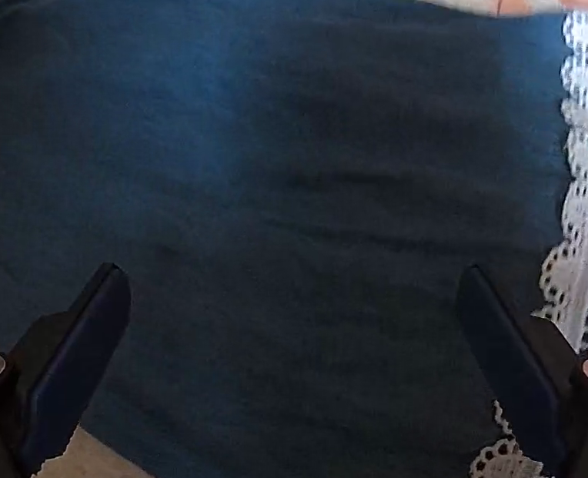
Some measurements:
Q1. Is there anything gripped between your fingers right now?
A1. No, they're open and empty

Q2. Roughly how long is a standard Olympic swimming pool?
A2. 50 metres

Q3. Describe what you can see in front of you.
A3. A large piece of dark blue, slightly wrinkled fabric fills most of the view. White lace with scalloped edges runs along the right side, and a small patch of a tan surface shows at the lower left. My two dark gripper fingers reach in from the lower corners.

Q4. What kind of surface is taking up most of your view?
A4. It is mostly dark blue cloth, with a bit of a tan surface visible at the lower left.

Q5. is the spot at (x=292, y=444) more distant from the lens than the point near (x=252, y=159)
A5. no

